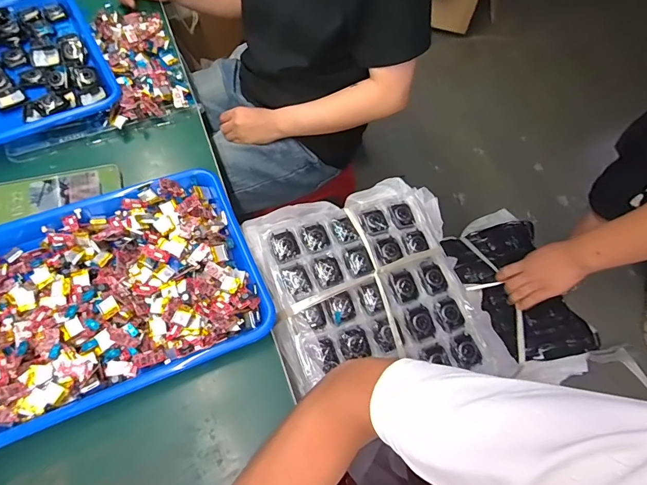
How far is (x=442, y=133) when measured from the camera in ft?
5.336

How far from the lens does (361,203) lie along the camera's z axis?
2.048 feet

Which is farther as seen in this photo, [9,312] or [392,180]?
[392,180]

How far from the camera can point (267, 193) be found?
783 millimetres

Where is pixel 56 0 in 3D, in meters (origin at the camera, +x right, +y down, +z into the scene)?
(-0.454, -0.412, 0.642)

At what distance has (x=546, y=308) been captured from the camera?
774mm

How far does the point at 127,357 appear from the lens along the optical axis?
407 mm

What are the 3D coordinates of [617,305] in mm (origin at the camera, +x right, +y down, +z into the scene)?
(1022, 219, 1469)

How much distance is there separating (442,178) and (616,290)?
70.1 centimetres

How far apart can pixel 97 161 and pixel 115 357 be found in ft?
0.961

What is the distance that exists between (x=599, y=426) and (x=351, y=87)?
0.609 metres

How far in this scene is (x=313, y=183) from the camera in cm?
80.6

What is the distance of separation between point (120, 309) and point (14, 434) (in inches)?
5.72

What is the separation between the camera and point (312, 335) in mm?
531

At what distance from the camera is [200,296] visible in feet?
1.471

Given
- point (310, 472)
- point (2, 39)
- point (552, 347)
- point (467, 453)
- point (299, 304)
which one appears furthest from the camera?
point (552, 347)

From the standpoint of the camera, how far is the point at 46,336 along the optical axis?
382mm

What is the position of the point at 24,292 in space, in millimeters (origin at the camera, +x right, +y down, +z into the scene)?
(-336, 56, 422)

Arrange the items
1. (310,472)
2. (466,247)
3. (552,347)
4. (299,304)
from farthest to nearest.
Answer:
1. (466,247)
2. (552,347)
3. (299,304)
4. (310,472)

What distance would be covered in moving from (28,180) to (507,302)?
2.613 ft

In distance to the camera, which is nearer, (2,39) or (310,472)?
(310,472)

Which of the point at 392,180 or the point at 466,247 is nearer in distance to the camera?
the point at 392,180

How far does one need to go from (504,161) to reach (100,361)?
1.580 meters
